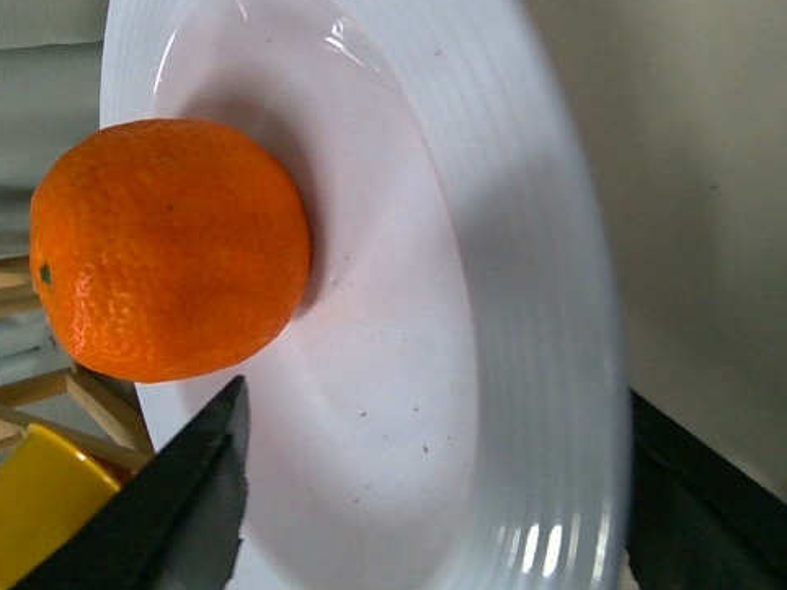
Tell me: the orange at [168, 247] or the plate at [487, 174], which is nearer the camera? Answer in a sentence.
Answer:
Comparing the orange at [168, 247] and the plate at [487, 174], the smaller distance from the camera belongs to the plate.
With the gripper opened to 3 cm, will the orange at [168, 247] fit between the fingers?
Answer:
no
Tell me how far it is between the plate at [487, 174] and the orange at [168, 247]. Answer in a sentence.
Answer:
Taking depth into account, the plate at [487, 174] and the orange at [168, 247] are 8.1 cm apart.
